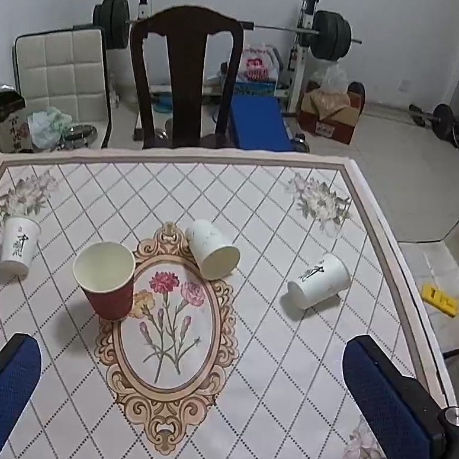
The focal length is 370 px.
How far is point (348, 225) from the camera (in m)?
0.721
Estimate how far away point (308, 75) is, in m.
2.226
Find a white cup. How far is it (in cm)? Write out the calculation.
Location: (215, 254)
Edges: (201, 220), (225, 276)
Apparent span = sqrt((225 - 201)^2 + (276 - 220)^2) = 61 px
Actual span: about 10.5 cm
Depth = focal length * actual span / apparent span = 370 * 10.5 / 61 = 63.7 cm
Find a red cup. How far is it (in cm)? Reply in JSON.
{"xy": [103, 267], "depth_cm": 50.7}
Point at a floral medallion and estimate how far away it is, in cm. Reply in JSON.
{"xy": [165, 358], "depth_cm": 52.2}
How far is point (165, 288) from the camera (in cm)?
60.7
